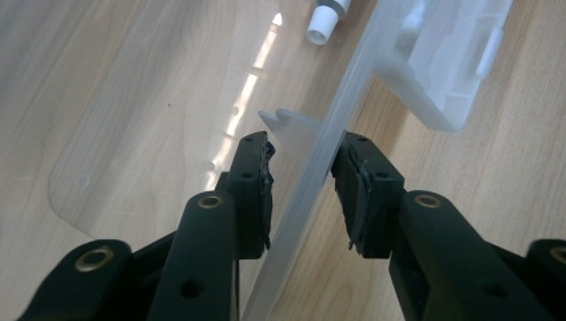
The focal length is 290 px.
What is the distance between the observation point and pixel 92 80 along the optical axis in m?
0.21

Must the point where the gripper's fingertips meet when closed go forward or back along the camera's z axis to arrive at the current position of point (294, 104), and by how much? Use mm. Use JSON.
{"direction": "forward", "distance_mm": 68}

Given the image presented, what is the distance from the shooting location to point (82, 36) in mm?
218

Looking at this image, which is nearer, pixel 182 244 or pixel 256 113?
pixel 182 244

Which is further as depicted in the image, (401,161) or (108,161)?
(108,161)

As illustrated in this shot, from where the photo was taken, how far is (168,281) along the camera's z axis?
0.05 metres

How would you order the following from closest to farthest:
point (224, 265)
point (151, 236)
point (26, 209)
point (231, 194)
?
point (224, 265) < point (231, 194) < point (151, 236) < point (26, 209)

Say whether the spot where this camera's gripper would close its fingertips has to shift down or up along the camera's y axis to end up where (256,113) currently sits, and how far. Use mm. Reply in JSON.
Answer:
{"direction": "up", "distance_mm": 25}

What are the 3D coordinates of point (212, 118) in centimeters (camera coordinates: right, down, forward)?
(-4.5, -2.7, 18.4)

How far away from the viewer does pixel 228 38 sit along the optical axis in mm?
194

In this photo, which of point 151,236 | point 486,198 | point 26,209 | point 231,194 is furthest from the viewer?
point 26,209

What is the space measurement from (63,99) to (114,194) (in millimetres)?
87

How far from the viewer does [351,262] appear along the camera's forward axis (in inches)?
5.99

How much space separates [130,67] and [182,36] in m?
0.04

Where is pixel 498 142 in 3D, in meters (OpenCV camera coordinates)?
(0.113, -0.010, 0.151)

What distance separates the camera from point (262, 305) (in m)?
0.08

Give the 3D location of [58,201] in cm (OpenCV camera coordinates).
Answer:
(-15.1, 2.7, 19.3)

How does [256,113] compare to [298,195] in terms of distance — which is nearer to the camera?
[298,195]

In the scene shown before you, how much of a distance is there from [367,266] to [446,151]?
0.07 metres

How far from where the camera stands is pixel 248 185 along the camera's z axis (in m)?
0.07

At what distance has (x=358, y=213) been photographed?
79 mm

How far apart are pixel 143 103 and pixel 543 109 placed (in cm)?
23.5

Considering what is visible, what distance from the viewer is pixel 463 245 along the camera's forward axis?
5.7 centimetres

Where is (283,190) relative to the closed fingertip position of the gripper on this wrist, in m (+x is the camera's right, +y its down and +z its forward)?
(-0.004, 0.022, 0.058)

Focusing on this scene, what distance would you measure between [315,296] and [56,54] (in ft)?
0.83

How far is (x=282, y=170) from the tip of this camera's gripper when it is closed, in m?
0.06

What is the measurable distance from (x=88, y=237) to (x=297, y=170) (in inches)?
5.52
